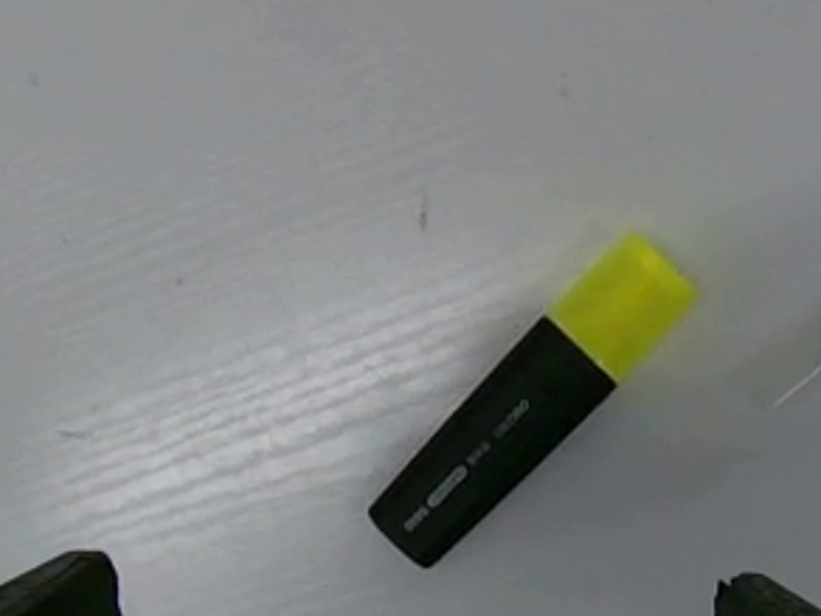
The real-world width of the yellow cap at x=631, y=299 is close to 3.2 cm.
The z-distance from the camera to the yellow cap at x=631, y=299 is 28.9 cm.
